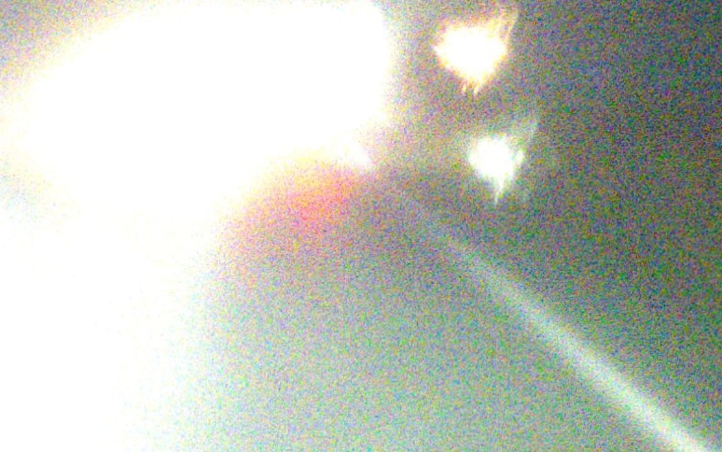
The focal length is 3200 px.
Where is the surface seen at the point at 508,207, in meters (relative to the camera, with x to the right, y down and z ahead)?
(2.03, -0.25, 43.85)

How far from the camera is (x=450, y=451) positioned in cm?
1354

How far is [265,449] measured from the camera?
1328cm

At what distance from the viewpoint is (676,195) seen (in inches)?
1628

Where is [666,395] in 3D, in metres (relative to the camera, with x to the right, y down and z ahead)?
(1.54, 0.84, 16.12)

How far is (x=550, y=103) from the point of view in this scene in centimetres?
4357

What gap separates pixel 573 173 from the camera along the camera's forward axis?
43.7m

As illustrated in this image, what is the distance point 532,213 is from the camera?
43.7 metres

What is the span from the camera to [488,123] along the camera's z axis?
43.8m

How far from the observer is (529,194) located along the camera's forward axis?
4374cm

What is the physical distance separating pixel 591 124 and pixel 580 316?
22.7 meters

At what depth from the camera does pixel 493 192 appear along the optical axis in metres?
43.8

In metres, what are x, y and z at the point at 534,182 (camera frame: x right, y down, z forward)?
(2.38, -0.59, 43.77)
